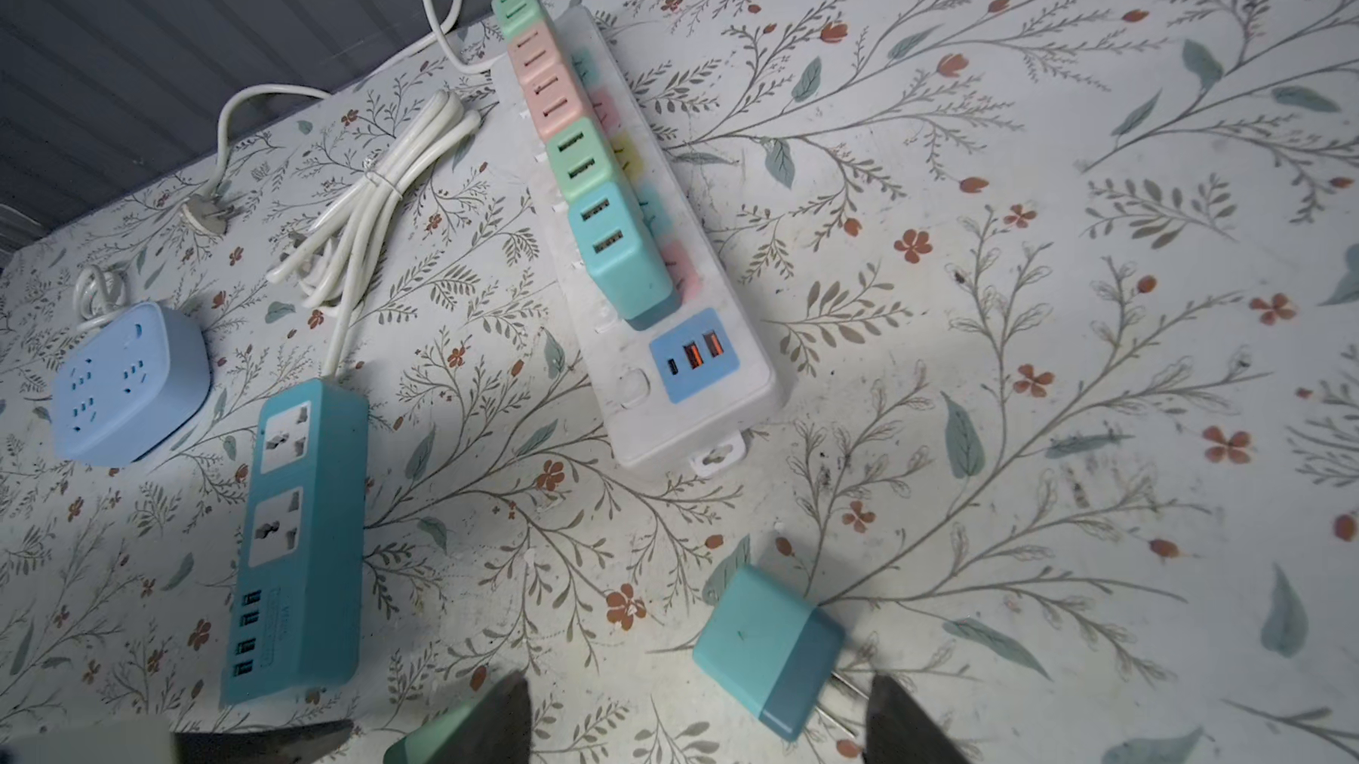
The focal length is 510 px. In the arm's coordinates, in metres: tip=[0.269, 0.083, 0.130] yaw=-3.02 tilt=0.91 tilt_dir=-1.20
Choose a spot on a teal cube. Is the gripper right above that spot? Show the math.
Teal cube: pixel (767, 648)
Spot straight below the gripper: (776, 674)
Error right in the image ≈ -0.003 m
Error up in the image ≈ 0.008 m
Image right, in the arm's axes = (cos(yaw), sin(yaw)) = (cos(-3.02), sin(-3.02)) = (-0.993, -0.121)
Image up, in the arm's axes = (-sin(yaw), cos(yaw)) = (0.121, -0.993)
Move = error right × image right + error up × image up = -0.003 × (-0.993, -0.121) + 0.008 × (0.121, -0.993) = (0.004, -0.008) m
New position = tip + move = (0.269, 0.083) + (0.004, -0.008) = (0.273, 0.075) m
Length of the move = √(0.004² + (-0.008)²) = 0.009 m
Lined up (within 0.02 m)? 0.009 < 0.02, so yes
